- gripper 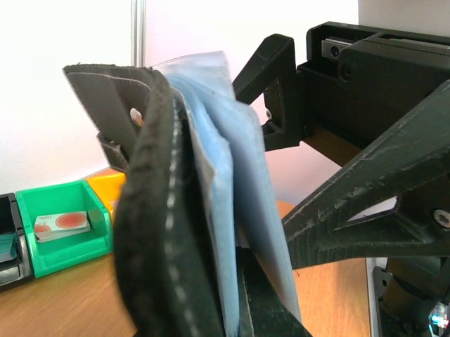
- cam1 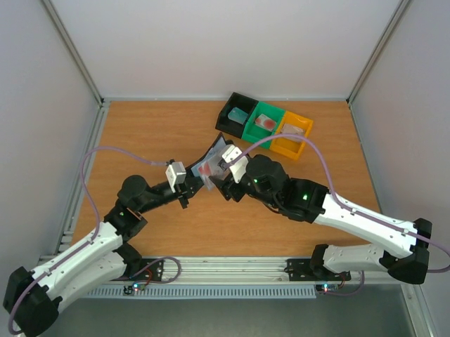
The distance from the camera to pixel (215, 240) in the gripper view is 6.4 centimetres.
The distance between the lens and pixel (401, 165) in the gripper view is 7.4 centimetres.
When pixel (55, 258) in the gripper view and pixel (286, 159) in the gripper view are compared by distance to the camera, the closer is pixel (55, 258) in the gripper view.
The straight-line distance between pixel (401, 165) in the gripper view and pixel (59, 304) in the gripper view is 46.4 centimetres.
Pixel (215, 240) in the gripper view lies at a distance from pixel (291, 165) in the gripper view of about 69.6 centimetres.
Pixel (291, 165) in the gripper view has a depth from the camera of 73.4 centimetres.
